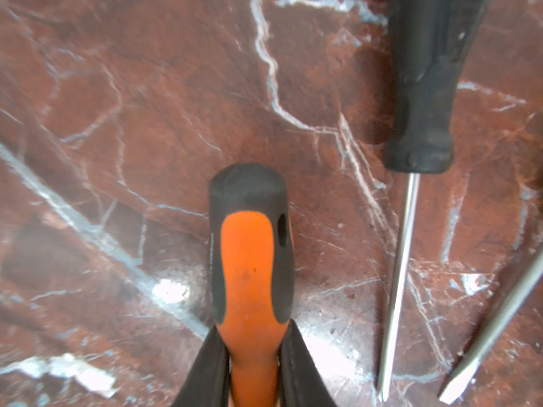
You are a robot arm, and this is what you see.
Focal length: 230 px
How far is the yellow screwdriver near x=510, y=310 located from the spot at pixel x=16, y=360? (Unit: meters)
0.222 m or so.
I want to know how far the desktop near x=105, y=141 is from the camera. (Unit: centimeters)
Looks like 8.8 cm.
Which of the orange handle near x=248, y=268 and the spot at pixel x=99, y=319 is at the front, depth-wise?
It looks like the orange handle near x=248, y=268 is nearer.
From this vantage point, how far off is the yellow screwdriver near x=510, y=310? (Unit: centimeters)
10.6 cm.
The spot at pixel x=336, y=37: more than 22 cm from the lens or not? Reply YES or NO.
NO.
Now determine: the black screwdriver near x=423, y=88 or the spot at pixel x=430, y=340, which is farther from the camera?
That's the spot at pixel x=430, y=340.
